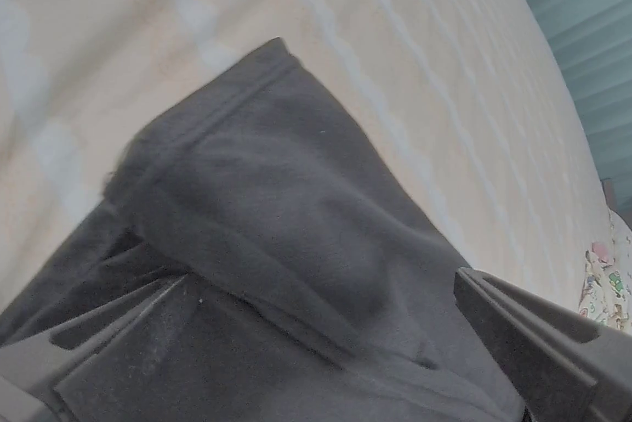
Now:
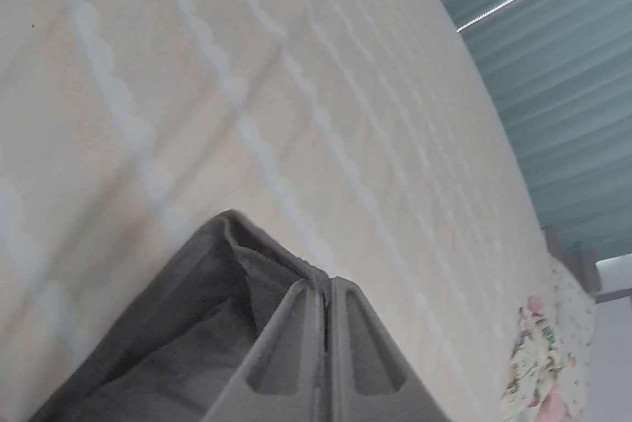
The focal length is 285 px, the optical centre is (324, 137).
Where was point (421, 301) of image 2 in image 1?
[503, 214]
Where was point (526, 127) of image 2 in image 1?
[579, 70]
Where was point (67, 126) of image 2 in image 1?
out of view
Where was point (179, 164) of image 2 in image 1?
[223, 0]
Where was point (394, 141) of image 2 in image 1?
[458, 37]
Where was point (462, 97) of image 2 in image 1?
[516, 23]
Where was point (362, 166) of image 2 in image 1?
[428, 49]
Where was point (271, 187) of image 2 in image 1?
[332, 44]
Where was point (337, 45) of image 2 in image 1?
out of view
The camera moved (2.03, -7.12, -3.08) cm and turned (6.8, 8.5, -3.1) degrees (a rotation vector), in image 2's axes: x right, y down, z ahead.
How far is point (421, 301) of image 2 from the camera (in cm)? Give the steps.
In image 1: (503, 214)
Lens distortion: too large to triangulate
Depth: about 27.7 cm
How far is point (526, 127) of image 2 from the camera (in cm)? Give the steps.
In image 1: (579, 70)
Lens distortion: too large to triangulate
Depth: about 134.0 cm
